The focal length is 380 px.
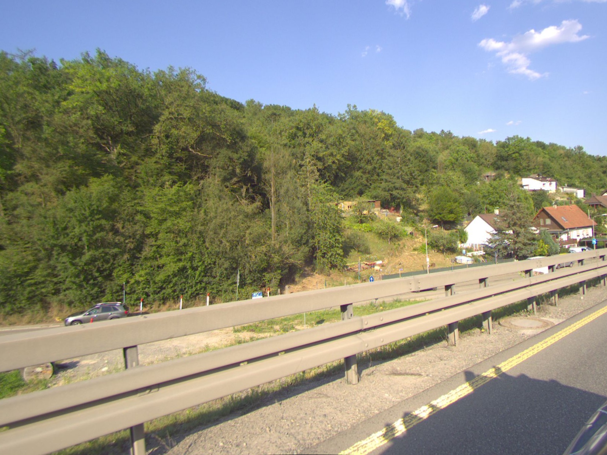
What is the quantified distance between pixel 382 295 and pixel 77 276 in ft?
97.3

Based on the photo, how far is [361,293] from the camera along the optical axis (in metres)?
43.0

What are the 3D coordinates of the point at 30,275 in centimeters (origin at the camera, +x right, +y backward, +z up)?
(-2361, -3294, -399)

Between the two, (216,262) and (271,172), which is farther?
(271,172)

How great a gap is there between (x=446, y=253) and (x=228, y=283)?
4235 centimetres

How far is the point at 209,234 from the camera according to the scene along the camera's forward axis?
3629 centimetres

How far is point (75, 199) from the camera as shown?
107ft

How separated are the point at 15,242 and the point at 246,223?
19.8m

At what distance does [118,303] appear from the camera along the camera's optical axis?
1231 inches

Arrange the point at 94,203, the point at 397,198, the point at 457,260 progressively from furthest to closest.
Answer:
1. the point at 397,198
2. the point at 457,260
3. the point at 94,203

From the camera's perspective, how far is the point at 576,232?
7690cm

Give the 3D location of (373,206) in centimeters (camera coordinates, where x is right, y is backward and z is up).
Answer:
(1308, -7013, 373)

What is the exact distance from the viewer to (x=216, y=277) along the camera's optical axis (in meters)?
37.6

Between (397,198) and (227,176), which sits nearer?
(227,176)

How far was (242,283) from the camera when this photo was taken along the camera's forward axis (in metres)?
39.6

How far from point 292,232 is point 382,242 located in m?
25.0

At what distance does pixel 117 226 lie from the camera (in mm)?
35311

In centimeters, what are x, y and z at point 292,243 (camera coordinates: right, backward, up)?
(-126, -4488, -189)

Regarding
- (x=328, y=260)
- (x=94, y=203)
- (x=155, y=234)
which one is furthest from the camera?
(x=328, y=260)

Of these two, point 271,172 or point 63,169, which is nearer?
point 63,169

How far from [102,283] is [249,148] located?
2492cm

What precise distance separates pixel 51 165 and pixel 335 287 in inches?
1239

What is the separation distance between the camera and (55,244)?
103 feet
